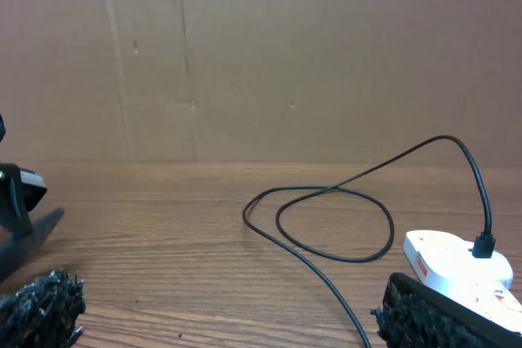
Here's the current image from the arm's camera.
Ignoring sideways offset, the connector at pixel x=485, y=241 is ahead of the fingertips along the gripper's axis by 6.8 in.
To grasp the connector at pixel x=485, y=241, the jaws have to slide right.
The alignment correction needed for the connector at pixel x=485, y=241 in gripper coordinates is 9.4 in to the right and 4.4 in down.
